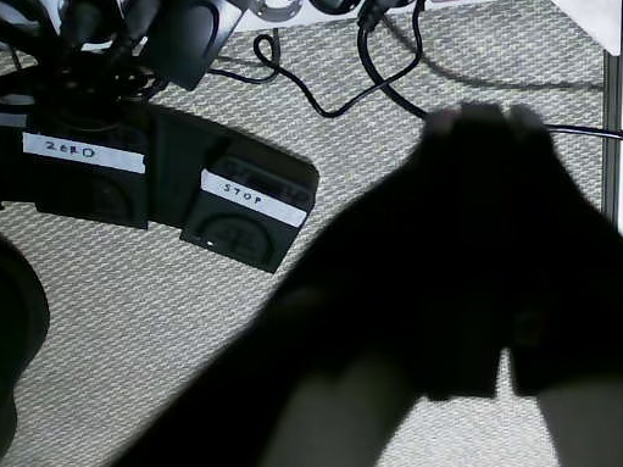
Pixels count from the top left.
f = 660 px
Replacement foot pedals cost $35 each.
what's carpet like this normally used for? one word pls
Flooring

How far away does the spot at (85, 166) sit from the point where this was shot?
55.8 centimeters

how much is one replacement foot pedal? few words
$35 each

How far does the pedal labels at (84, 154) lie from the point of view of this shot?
55.2 centimeters

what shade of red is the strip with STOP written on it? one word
White

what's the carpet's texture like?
It has a fine, woven-looking, flecked texture.

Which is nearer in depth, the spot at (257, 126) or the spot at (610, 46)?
the spot at (610, 46)

